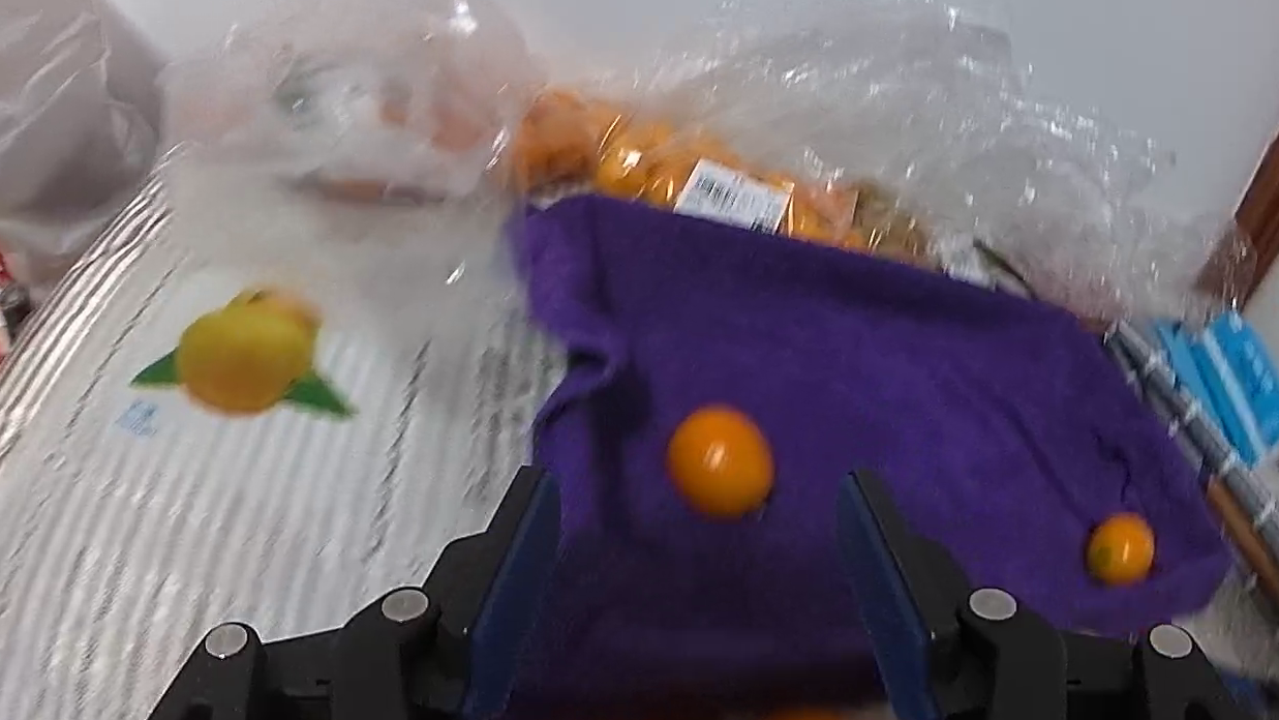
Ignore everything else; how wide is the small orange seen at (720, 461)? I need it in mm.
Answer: 37
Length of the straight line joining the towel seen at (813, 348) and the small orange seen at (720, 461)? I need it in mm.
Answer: 120
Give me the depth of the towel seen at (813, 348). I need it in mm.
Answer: 301
